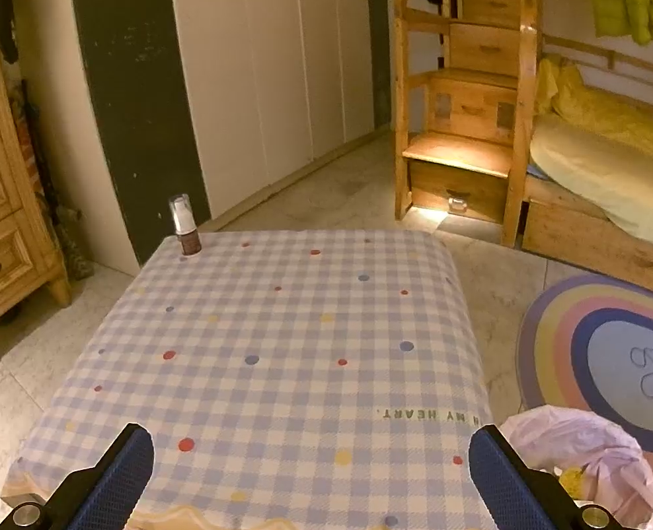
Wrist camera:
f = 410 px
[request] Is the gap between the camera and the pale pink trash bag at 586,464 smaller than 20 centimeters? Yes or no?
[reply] no
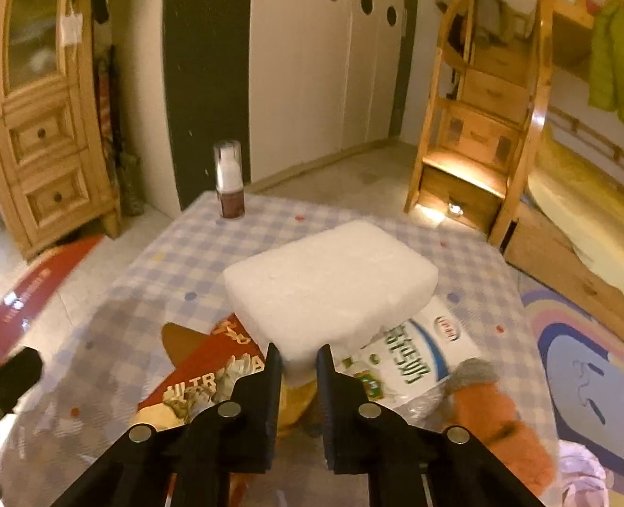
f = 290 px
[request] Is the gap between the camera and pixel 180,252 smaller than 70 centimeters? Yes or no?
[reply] yes
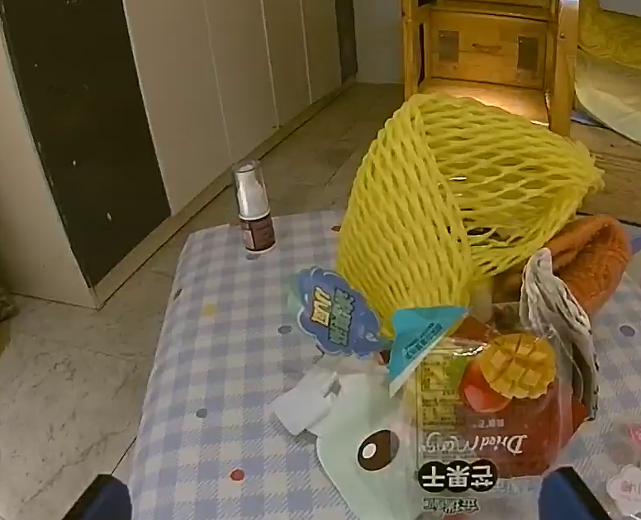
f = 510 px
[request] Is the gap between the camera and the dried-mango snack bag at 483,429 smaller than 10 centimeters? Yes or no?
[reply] no
